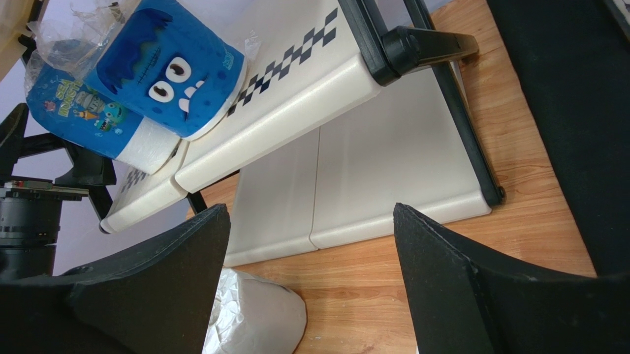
Suppose a toy car drives from the plain white roll at pixel x=147, y=151 straight to the photo's right side. Does it have to cross the middle of the photo? -> Yes.
Which answer, right or left, is the true side of the gripper where the blue-printed paper roll at pixel x=169, y=70 sits in the camera view? -> Left.
To separate the plain white roll at pixel x=147, y=151 from the gripper, is it good advice to move the plain white roll at pixel x=147, y=151 toward the camera image's right? -> No.
